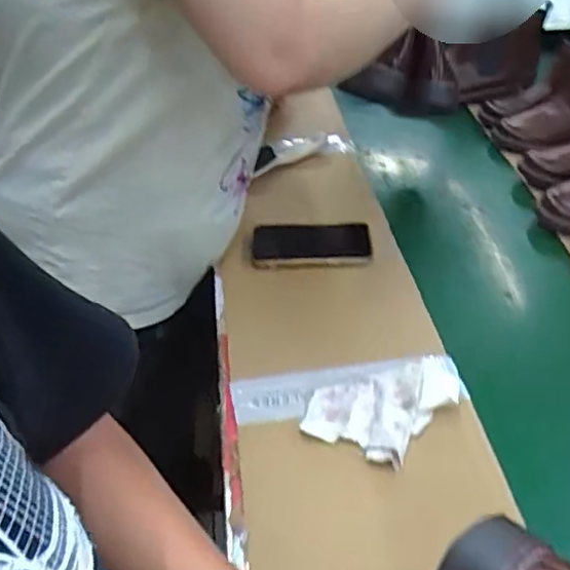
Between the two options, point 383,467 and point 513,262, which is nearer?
point 383,467

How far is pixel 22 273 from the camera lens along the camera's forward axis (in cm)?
31.9

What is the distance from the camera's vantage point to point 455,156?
1.168 metres

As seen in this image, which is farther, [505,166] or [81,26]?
[505,166]

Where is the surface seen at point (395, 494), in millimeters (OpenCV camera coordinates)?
(103, 193, 585)

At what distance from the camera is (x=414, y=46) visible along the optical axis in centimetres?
76.3

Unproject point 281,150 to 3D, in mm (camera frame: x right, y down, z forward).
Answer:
(-5, -233, 1067)

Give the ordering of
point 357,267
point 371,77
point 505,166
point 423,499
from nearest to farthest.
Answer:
point 423,499 < point 357,267 < point 371,77 < point 505,166

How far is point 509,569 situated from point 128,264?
0.498 m

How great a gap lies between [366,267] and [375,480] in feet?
0.966

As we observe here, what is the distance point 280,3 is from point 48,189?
0.304 m

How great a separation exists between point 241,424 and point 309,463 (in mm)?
80

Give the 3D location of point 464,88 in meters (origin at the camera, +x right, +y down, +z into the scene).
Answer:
(0.370, -0.403, 1.247)

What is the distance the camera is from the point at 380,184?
39.81 inches

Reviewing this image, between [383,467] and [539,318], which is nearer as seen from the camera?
[383,467]

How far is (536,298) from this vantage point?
0.900m

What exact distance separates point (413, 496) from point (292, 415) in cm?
14.6

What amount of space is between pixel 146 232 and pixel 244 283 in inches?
7.02

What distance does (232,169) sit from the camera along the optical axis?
2.459ft

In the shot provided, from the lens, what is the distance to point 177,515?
413 mm

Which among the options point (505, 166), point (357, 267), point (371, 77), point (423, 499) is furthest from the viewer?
point (505, 166)

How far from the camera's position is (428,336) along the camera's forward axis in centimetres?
76.5

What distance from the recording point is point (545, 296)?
0.893 m
